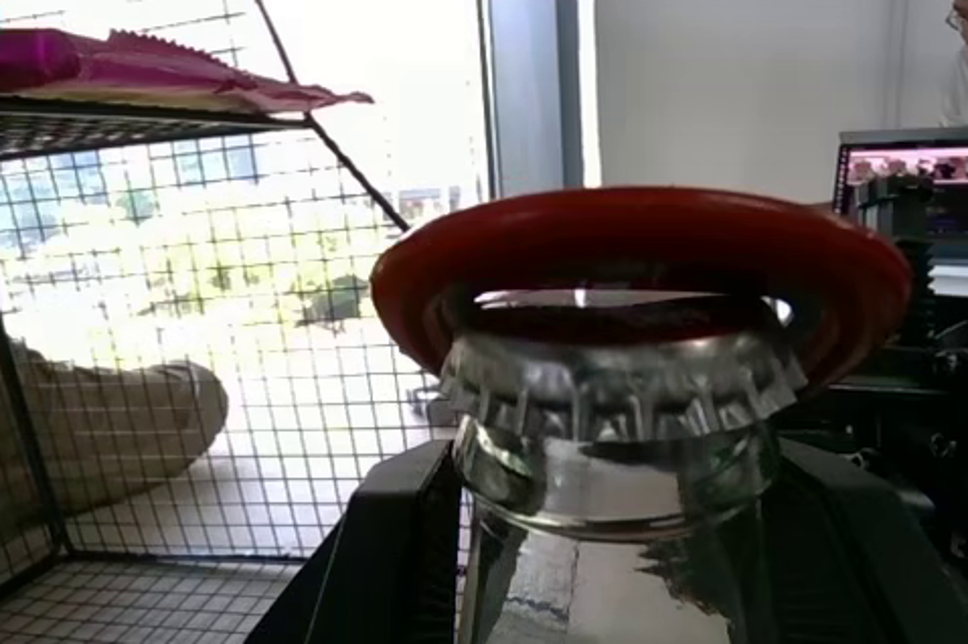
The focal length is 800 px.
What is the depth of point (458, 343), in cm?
7.3
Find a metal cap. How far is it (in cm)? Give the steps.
Position in the image: (683, 387)
Edges: (442, 387), (800, 387)
Span in the image = 800 − 442 = 358 px
Physical span ≈ 3.3 cm
Depth = focal length × physical span ÷ span in the image = 800 × 3.3 ÷ 358 = 7.4 cm
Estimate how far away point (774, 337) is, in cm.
7.1
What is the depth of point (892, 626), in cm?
6.4
